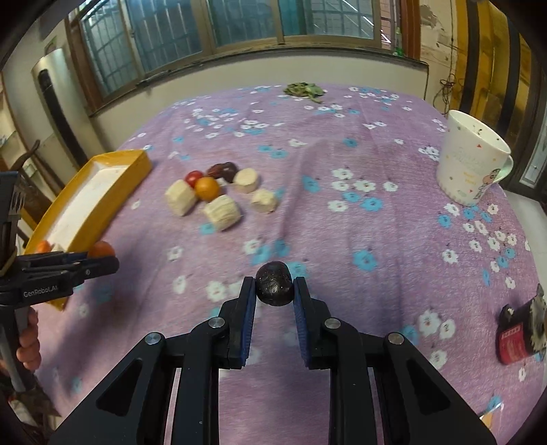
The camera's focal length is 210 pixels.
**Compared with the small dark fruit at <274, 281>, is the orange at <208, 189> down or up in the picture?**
up

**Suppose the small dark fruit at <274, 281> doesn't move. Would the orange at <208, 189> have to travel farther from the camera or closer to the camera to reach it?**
closer

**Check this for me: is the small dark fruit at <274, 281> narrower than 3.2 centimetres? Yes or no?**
yes

